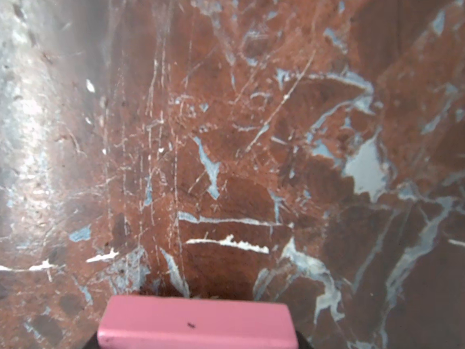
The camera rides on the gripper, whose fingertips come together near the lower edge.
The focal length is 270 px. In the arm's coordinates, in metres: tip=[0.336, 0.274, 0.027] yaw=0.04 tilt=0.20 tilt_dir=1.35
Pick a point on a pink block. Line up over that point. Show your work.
Pink block: at (197, 347)
Spot straight below the gripper: (196, 341)
Gap right in the image ≈ -0.001 m
Gap up in the image ≈ 0.010 m (as if seen from straight overhead; perspective puts the point's pixel below the landing spot)
Image right, in the arm's axes = (cos(yaw), sin(yaw)) = (cos(0.04), sin(0.04)) = (0.999, 0.040)
Image up, in the arm's axes = (-sin(yaw), cos(yaw)) = (-0.040, 0.999)
Move = gap right × image right + gap up × image up = -0.001 × (0.999, 0.040) + 0.010 × (-0.040, 0.999) = (-0.001, 0.010) m
New position = tip + move = (0.336, 0.274) + (-0.001, 0.010) = (0.335, 0.284) m
Length of the move = √((-0.001)² + 0.010²) = 0.010 m
Lined up before the move (within 0.02 m)? 0.010 < 0.02, so yes
